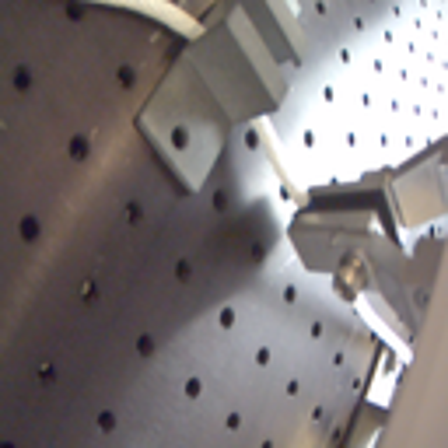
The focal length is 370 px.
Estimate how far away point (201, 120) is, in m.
0.129
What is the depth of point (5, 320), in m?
0.095
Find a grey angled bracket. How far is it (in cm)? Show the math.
Location: (232, 75)
Endpoints: (188, 51), (254, 113)
Size in the image = √((254 - 188)² + (113 - 51)²) = 91 px
Physical size ≈ 2.9 cm
Distance = focal length · physical size / size in the image = 370 · 2.9 / 91 = 11.8 cm
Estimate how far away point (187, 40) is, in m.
0.128
